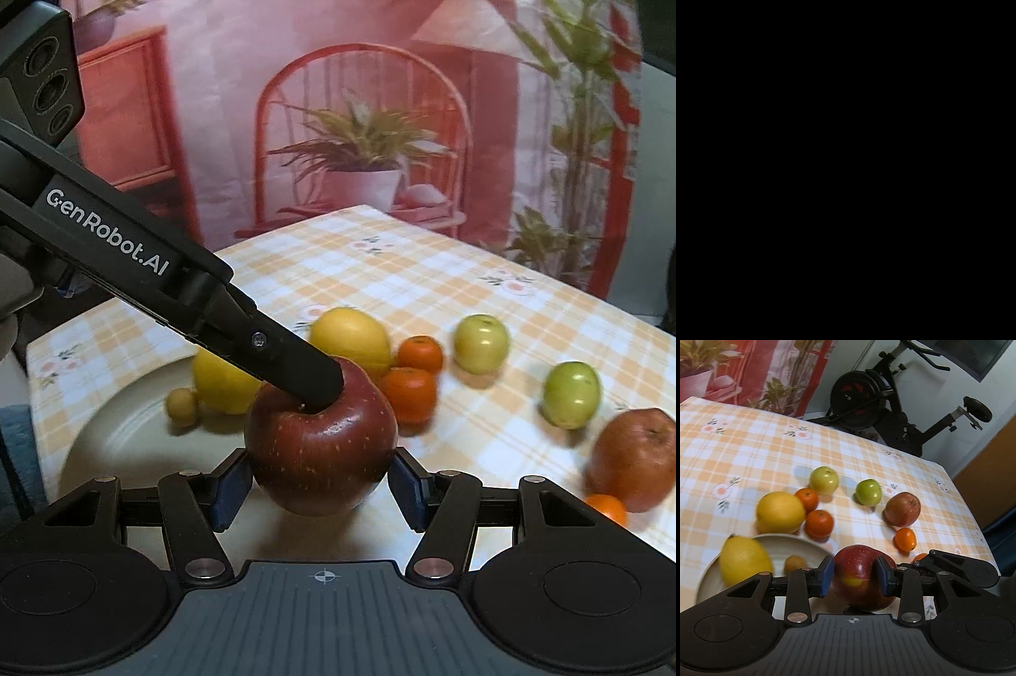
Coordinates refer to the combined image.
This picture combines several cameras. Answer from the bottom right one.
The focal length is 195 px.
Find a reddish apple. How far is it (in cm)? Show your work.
Pixel: (902, 508)
Opposite edges: (888, 524), (916, 496)
Apparent size = sqrt((916 - 888)**2 + (524 - 496)**2) = 40 px
Actual size ~ 7.1 cm
Distance from the camera = focal length * actual size / apparent size = 195 * 7.1 / 40 = 34.6 cm
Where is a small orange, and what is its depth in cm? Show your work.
Pixel: (905, 538)
Opposite edges: (896, 531), (914, 549)
Apparent size = sqrt((914 - 896)**2 + (549 - 531)**2) = 25 px
Actual size ~ 4.2 cm
Distance from the camera = focal length * actual size / apparent size = 195 * 4.2 / 25 = 32.8 cm
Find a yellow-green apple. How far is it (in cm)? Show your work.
Pixel: (824, 480)
Opposite edges: (812, 471), (836, 489)
Apparent size = sqrt((836 - 812)**2 + (489 - 471)**2) = 30 px
Actual size ~ 4.7 cm
Distance from the camera = focal length * actual size / apparent size = 195 * 4.7 / 30 = 30.6 cm
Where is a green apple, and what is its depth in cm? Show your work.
Pixel: (869, 492)
Opposite edges: (864, 506), (873, 478)
Apparent size = sqrt((873 - 864)**2 + (506 - 478)**2) = 29 px
Actual size ~ 4.9 cm
Distance from the camera = focal length * actual size / apparent size = 195 * 4.9 / 29 = 32.9 cm
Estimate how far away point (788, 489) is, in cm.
29.3
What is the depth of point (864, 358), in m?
1.239
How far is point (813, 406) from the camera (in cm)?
139.1
